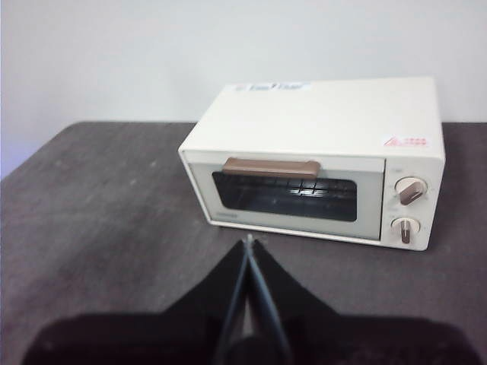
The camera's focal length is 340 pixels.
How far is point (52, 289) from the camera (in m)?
0.615
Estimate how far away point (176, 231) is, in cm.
66.6
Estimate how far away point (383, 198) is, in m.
0.462
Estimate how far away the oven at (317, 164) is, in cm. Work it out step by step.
Actual size: about 35.4 cm
Edges: (183, 164), (444, 164)
Apparent size = 444 - 183 = 261 px
Distance = focal length * actual size / apparent size = 340 * 35.4 / 261 = 46.1 cm
